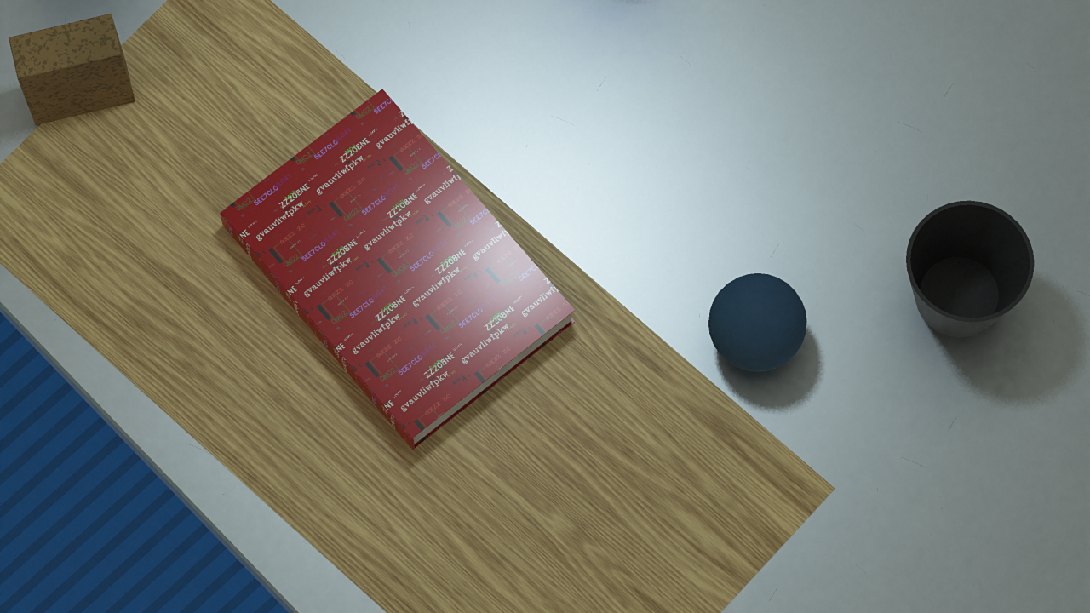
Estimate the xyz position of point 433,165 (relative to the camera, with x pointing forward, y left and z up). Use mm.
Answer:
(2560, 77, 97)

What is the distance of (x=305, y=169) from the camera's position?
2560 mm

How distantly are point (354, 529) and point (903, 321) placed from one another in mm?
403

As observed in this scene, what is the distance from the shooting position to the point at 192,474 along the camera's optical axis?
2.522 metres

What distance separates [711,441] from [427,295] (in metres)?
0.218

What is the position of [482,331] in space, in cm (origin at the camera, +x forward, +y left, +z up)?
(252.3, 4.3, -1.7)

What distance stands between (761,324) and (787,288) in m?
0.036

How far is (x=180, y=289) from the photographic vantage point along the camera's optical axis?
8.404ft

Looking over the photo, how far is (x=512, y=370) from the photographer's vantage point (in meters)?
2.542

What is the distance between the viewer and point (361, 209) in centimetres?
255.1

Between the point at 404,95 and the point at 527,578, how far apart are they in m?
0.358

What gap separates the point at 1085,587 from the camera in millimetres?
2495

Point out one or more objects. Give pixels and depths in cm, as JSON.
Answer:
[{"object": "cup", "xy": [968, 266], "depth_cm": 256.0}, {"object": "book", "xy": [398, 268], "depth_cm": 253.7}]

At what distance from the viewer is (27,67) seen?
8.251 ft

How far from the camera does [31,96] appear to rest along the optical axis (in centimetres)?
254.8
